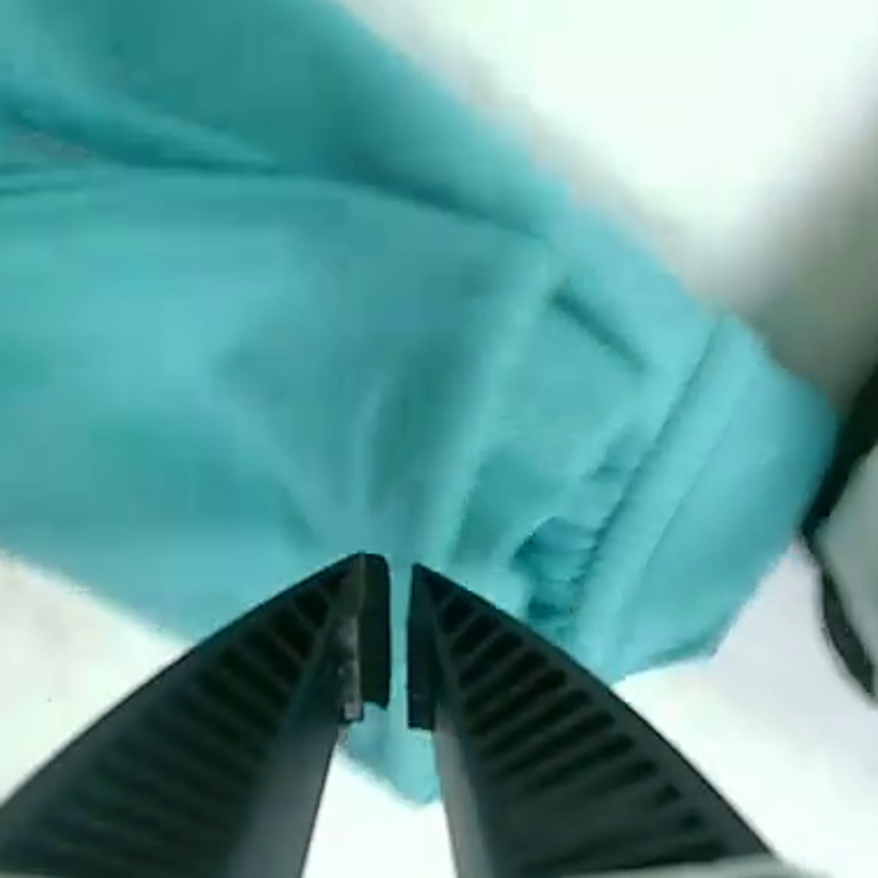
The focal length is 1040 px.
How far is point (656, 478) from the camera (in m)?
0.161
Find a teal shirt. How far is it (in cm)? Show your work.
Position in the image: (207, 355)
Edge pixels: (78, 580), (331, 2)
Span in pixels = sqrt((331 - 78)^2 + (580 - 2)^2) = 631 px
Actual span: about 10.4 cm
Depth = focal length * actual span / span in pixels = 1040 * 10.4 / 631 = 17.1 cm
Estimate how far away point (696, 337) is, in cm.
15.7
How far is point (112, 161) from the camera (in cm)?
15.9
